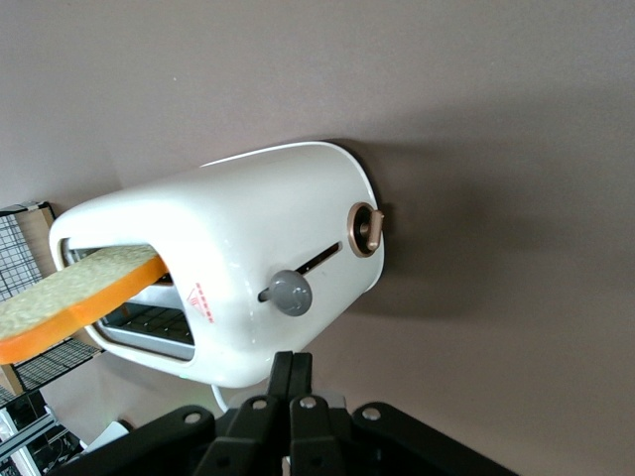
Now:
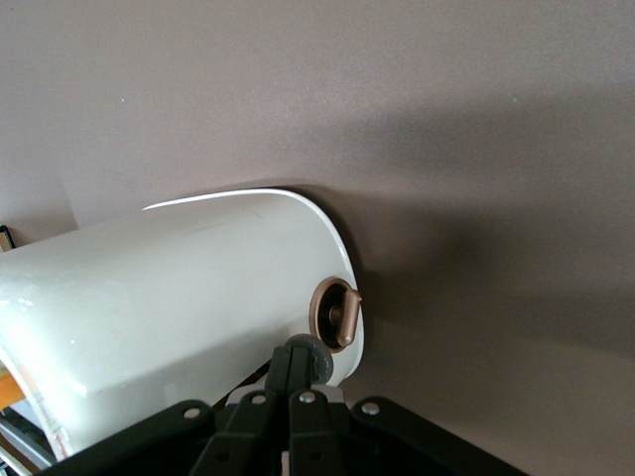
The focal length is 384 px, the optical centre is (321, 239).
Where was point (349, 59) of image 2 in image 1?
[371, 38]
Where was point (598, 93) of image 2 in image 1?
[548, 57]
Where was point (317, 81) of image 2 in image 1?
[346, 56]
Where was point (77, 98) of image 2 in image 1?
[130, 79]
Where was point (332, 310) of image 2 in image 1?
[362, 226]
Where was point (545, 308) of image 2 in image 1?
[517, 216]
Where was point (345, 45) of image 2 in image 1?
[368, 27]
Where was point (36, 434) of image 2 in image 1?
[143, 327]
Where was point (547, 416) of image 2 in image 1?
[521, 300]
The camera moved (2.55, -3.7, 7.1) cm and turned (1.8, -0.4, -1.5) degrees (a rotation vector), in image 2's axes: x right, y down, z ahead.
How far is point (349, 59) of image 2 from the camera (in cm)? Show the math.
Match in image 1: (371, 38)
Lens distortion: small
Corrected for the turn = (371, 38) rotated by (-1.8, 0.4, 1.5) degrees = (378, 54)
Parallax in x = 378 - 349 = 29 px
Pixels from centre = 378 - 321 = 57 px
Depth = (focal length × move right - pixels from centre × move ahead) / parallax = (384 × 2.55 - 57 × 7.1) / 29 = (979.2 - 404.7) / 29 = 574.5 / 29 = 19.8 cm
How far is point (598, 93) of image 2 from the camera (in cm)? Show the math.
Match in image 1: (548, 57)
Lens distortion: small
Corrected for the turn = (548, 57) rotated by (-1.8, 0.4, 1.5) degrees = (553, 77)
Parallax in x = 553 - 598 = -45 px
Pixels from centre = 553 - 321 = 232 px
Depth = (focal length × move right - pixels from centre × move ahead) / parallax = (384 × 2.55 - 232 × 7.1) / (-45) = (979.2 - 1647.2) / (-45) = -668 / (-45) = 14.8 cm
